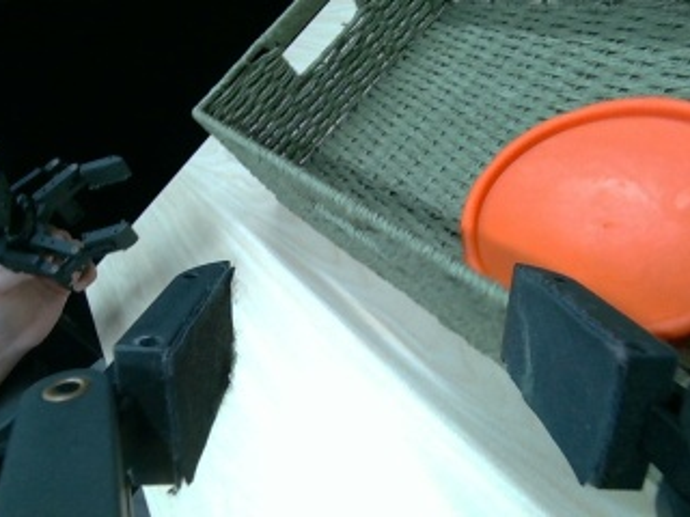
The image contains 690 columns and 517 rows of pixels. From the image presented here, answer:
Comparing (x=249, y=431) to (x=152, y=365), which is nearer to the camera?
(x=152, y=365)

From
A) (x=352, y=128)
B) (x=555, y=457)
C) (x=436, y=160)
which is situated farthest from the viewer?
(x=352, y=128)

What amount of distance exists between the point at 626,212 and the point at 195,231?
0.412 metres

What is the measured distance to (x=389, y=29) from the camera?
43.0 centimetres

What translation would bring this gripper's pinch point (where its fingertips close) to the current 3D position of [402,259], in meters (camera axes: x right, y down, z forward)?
(0.022, -0.008, 0.101)

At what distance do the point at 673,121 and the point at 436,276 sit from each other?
17.6cm

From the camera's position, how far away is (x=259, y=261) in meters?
0.426

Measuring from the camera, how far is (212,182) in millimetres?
552

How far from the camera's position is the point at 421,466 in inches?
10.11

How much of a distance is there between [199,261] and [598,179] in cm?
36.7

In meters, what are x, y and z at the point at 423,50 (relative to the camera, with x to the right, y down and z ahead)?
(0.073, -0.194, 0.440)

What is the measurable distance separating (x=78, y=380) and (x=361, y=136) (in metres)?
0.384

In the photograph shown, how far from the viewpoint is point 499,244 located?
0.274 metres

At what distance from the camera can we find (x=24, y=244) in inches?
15.29

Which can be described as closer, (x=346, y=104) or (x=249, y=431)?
(x=249, y=431)

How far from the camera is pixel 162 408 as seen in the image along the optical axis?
0.068m

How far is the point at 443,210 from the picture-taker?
333 mm

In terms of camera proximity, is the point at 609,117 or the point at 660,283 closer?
the point at 660,283

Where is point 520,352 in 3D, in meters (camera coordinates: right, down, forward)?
(0.036, 0.019, 0.098)

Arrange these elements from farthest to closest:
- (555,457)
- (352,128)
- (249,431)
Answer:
(352,128), (249,431), (555,457)

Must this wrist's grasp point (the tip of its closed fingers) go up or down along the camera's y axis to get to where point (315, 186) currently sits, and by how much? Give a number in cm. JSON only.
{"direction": "up", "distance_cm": 4.4}

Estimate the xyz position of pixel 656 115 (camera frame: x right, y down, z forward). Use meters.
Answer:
(0.171, -0.079, 0.264)

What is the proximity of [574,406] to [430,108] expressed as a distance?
1.144 feet

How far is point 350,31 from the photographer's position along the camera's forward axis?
0.411 m

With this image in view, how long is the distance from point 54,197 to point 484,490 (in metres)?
0.422

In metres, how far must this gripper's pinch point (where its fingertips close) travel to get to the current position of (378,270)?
0.206

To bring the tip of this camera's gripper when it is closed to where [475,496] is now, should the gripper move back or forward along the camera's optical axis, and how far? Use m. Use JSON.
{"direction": "forward", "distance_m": 0.123}
